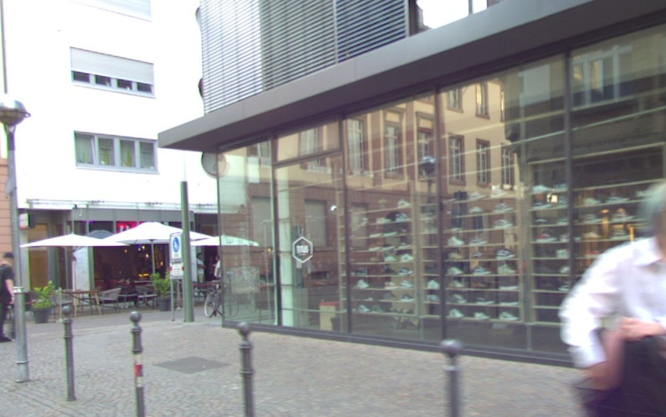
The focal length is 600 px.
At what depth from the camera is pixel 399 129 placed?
9.82 meters

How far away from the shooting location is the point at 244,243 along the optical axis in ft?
87.8

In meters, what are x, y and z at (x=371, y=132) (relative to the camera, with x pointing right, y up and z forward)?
(0.66, 1.21, 10.03)

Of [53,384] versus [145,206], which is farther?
[145,206]

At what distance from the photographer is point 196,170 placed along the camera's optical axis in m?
25.4

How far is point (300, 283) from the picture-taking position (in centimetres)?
1135

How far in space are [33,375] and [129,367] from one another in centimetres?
136

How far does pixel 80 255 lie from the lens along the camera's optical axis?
22390 millimetres

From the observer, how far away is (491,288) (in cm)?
787

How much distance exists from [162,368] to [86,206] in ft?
50.2

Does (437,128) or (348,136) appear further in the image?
(348,136)

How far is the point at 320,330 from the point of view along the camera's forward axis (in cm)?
1064

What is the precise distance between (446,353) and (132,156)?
19.1m

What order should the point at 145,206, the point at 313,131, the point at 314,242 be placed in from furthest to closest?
the point at 145,206 > the point at 314,242 > the point at 313,131

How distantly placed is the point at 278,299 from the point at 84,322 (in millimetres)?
9204

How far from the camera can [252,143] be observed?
1212cm

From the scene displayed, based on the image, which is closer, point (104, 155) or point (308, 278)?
point (308, 278)

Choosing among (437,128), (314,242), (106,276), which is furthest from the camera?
(106,276)

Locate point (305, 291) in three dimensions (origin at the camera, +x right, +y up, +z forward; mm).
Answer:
(-517, -1623, 12037)

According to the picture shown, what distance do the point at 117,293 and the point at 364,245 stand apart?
12.6 metres

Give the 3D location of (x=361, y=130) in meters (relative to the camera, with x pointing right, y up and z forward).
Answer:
(0.49, 1.26, 10.24)

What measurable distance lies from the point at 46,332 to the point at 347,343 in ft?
30.0

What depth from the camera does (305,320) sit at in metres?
12.0
